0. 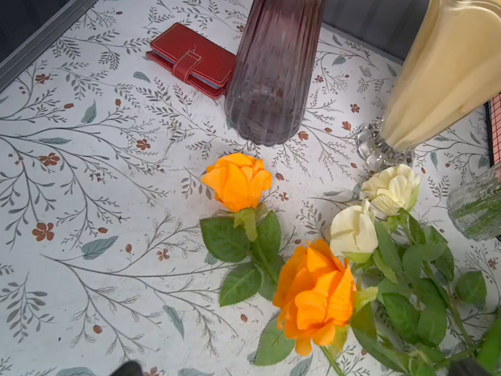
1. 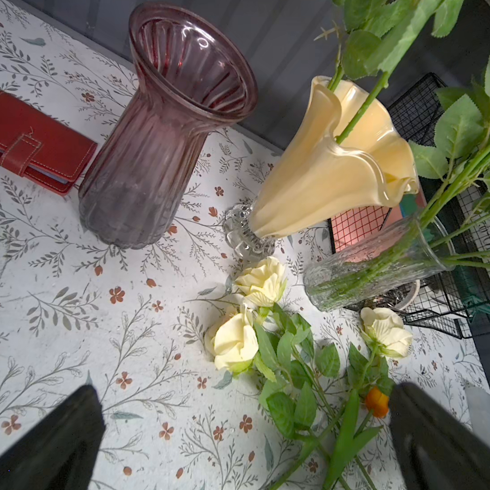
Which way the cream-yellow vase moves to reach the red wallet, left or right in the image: left.
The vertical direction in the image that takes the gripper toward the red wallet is up.
